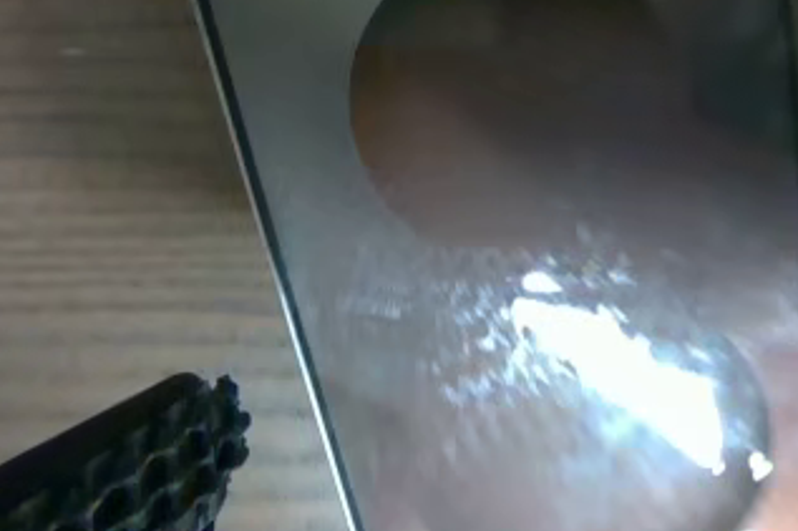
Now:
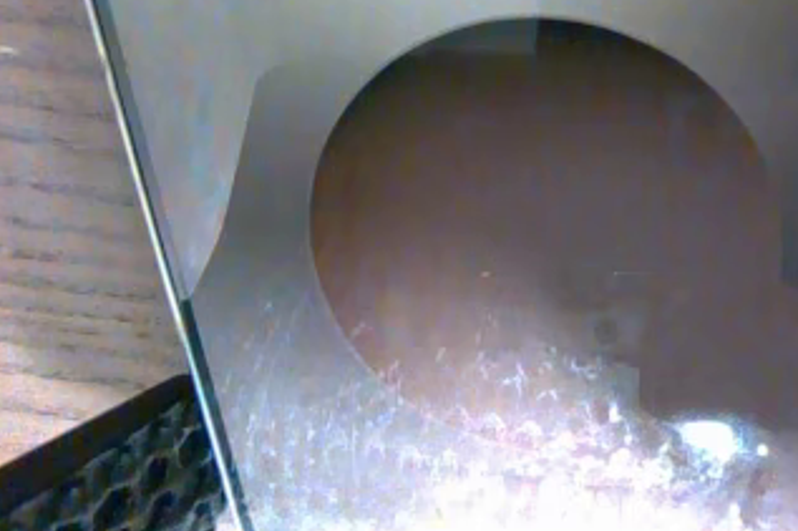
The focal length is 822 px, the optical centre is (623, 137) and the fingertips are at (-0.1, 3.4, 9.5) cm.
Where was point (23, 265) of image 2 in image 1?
[101, 220]
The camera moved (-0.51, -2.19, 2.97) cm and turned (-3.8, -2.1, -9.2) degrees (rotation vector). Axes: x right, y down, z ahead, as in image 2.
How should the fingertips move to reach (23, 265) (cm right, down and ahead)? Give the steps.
Same point in image 1: (101, 220)
Lens distortion: small
With the camera's turn undone = (101, 220) rotated by (3.8, 2.1, 9.2) degrees = (141, 84)
Parallax in y = 84 − 265 = -181 px
Pixels from centre = 84 − 137 = -53 px
Depth = (focal length × move down − pixels from centre × move ahead) ÷ parallax = (822 × (-2.19) − (-53) × 2.97) ÷ (-181) = (-1800.18 − (-157.41)) ÷ (-181) = -1642.77 ÷ (-181) = 9.1 cm
Right of the camera = (x − centre x) × depth ÷ focal length = (23 − 623) × 9.1 ÷ 822 = -6.6 cm
Down from the camera = (y − centre y) × depth ÷ focal length = (265 − 137) × 9.1 ÷ 822 = 1.4 cm
From the fingertips = (right, down, depth) − fingertips = (-6.6, 1.4, 9.1) − (-0.1, 3.4, 9.5) = (-6.5, -2.0, -0.4) cm
Between the fingers? no
